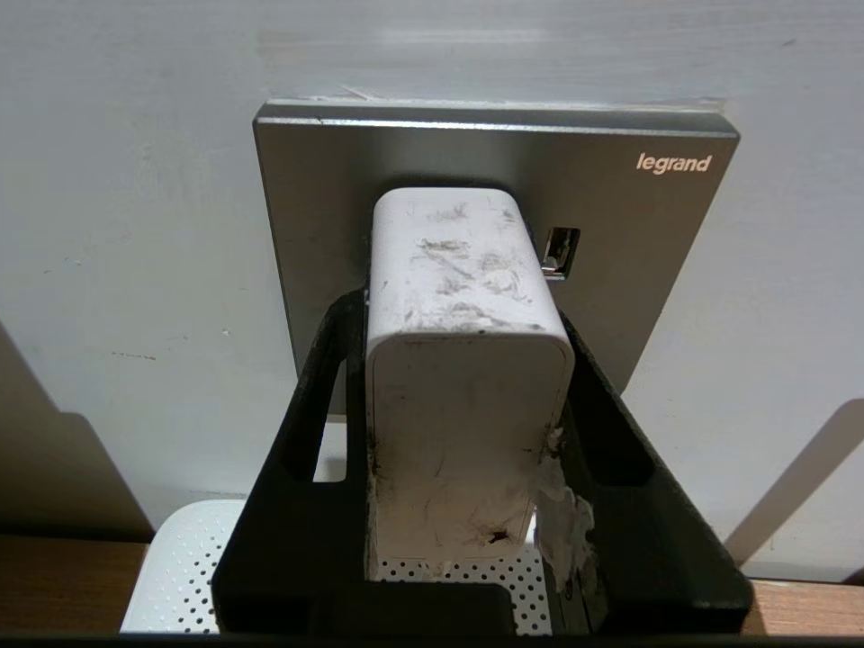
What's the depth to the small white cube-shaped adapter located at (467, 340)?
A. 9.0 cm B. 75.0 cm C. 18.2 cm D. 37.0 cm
A.
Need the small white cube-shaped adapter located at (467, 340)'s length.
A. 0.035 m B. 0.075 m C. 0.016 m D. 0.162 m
B.
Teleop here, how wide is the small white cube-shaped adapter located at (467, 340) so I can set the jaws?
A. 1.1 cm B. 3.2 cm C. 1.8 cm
B.
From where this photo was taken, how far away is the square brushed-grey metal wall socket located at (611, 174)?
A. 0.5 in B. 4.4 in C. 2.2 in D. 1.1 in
B.
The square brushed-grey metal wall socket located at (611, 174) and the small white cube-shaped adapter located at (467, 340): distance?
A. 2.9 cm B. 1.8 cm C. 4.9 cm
C.
